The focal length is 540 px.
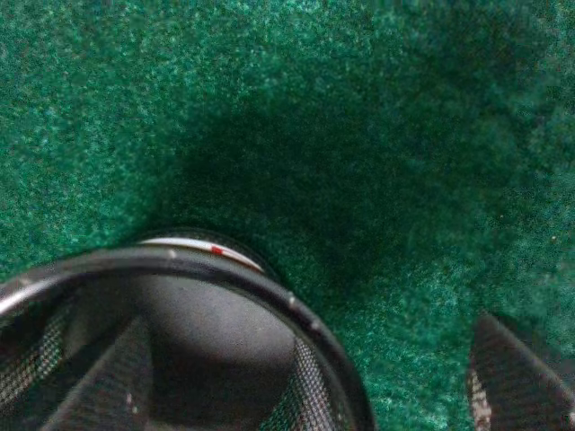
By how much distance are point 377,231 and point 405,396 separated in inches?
2.54

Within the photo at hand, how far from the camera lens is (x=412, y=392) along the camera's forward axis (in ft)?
0.690

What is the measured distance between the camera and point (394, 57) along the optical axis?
0.200m

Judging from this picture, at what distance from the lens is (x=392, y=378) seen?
209mm

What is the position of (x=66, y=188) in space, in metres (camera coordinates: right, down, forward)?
(-0.075, -0.008, 0.187)

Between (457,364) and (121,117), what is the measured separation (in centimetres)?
15.4

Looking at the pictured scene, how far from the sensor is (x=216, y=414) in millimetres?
189

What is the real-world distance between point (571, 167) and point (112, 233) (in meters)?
0.173

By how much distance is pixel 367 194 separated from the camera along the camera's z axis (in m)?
0.202

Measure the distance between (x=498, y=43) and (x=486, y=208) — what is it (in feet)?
0.202

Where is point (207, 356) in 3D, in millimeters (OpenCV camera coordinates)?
(-28, 49, 189)

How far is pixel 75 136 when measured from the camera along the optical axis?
0.186 m

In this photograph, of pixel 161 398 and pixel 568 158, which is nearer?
pixel 161 398

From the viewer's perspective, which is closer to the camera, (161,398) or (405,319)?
(161,398)

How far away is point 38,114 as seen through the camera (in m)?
0.184

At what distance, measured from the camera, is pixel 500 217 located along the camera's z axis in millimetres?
210

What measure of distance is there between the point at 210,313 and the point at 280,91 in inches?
3.22

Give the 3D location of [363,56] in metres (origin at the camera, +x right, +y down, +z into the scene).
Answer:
(0.028, -0.057, 0.198)

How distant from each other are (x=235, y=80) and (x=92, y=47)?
4.9cm

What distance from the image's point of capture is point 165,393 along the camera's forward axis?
18.7 centimetres
